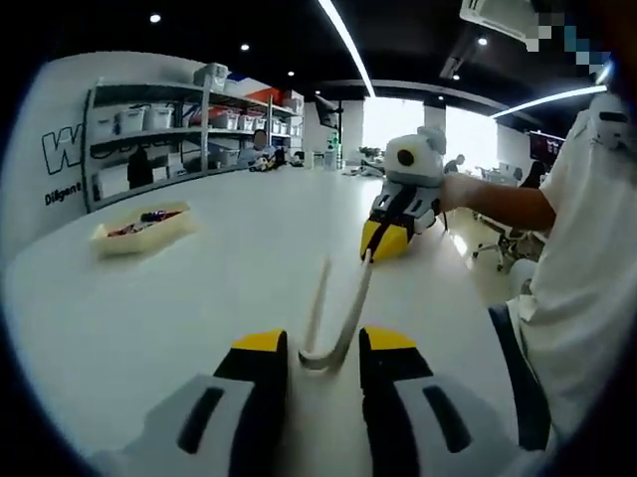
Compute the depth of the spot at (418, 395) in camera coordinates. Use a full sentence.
The camera sees the spot at (418, 395) at a depth of 47 mm.
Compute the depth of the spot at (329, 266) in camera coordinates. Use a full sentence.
The camera sees the spot at (329, 266) at a depth of 214 mm.
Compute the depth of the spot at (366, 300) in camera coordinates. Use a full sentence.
The camera sees the spot at (366, 300) at a depth of 164 mm.
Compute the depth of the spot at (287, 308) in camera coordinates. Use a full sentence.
The camera sees the spot at (287, 308) at a depth of 153 mm.
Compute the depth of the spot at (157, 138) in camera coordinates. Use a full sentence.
The camera sees the spot at (157, 138) at a depth of 1697 mm.
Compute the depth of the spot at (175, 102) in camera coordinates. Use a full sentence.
The camera sees the spot at (175, 102) at a depth of 1857 mm.
